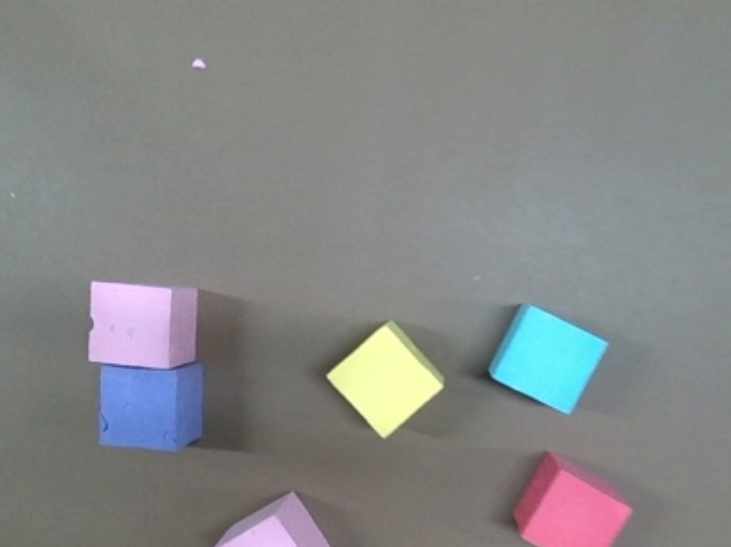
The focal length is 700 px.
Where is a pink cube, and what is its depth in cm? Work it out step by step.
Position in the image: (141, 324)
Opposite edges: (91, 322), (196, 330)
Apparent size = √((196 − 91)² + (330 − 322)²) = 105 px
Actual size ≈ 7.6 cm
Distance = focal length × actual size / apparent size = 700 × 7.6 / 105 = 50.7 cm
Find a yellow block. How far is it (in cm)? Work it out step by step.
Position in the image: (386, 378)
Opposite edges: (358, 347), (415, 410)
Apparent size = √((415 − 358)² + (410 − 347)²) = 85 px
Actual size ≈ 6.1 cm
Distance = focal length × actual size / apparent size = 700 × 6.1 / 85 = 50.2 cm
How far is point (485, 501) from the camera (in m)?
0.57
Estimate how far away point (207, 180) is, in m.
0.55
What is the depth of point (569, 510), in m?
0.50
